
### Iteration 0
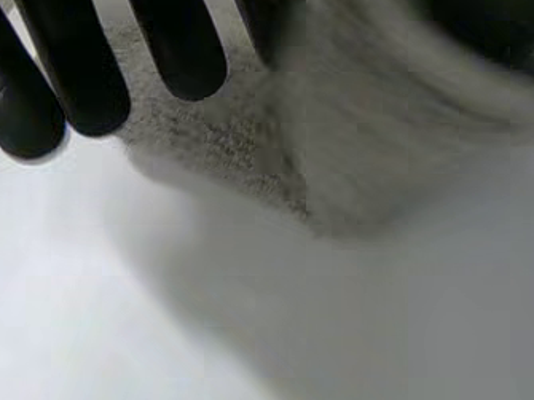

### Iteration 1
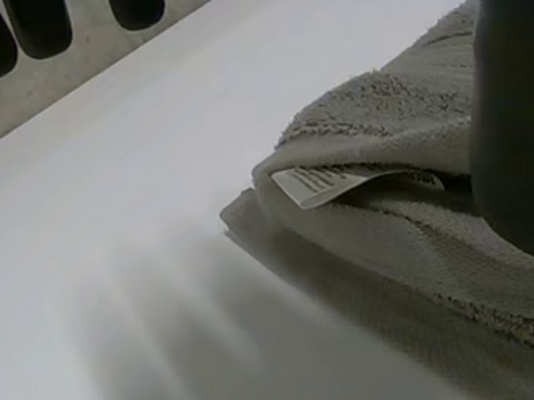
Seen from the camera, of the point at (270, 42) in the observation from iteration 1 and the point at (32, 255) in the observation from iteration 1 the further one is the point at (270, 42) in the observation from iteration 1.
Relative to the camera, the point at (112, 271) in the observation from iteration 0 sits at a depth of 21.5 centimeters.
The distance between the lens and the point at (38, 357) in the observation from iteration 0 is 21.7 centimeters.
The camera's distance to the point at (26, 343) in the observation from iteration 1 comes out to 27.5 centimeters.
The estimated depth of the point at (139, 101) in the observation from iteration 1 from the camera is 49.8 centimeters.
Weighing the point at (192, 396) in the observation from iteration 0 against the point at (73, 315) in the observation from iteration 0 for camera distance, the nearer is the point at (192, 396) in the observation from iteration 0.
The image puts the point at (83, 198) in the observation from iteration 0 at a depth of 25.7 centimeters.
